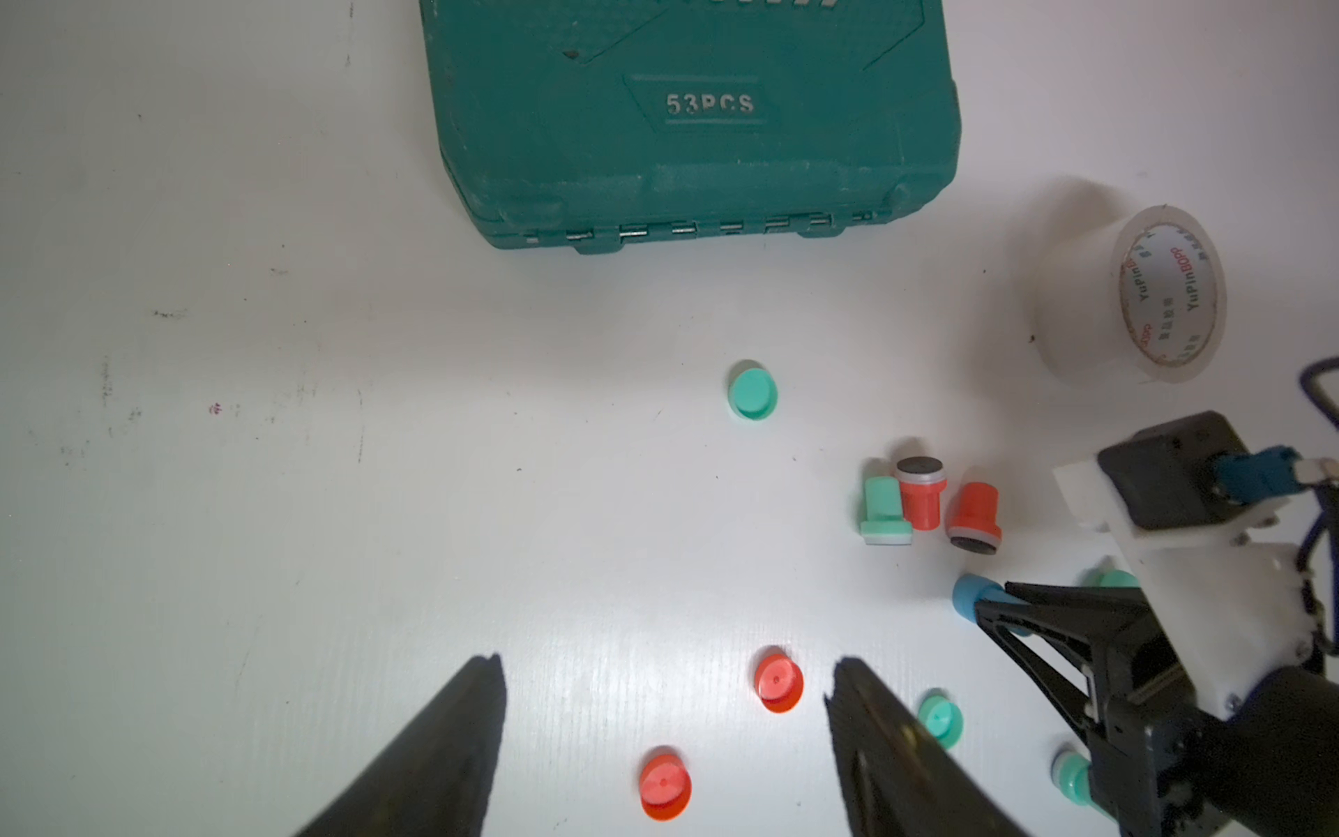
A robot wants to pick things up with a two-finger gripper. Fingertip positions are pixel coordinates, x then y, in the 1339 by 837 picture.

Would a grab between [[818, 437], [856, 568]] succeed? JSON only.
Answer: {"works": false, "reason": "slips"}

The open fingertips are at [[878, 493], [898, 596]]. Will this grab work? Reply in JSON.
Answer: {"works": false, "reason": "finger_hits_object"}

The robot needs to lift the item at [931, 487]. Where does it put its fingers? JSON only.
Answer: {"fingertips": [[879, 448], [905, 552]]}

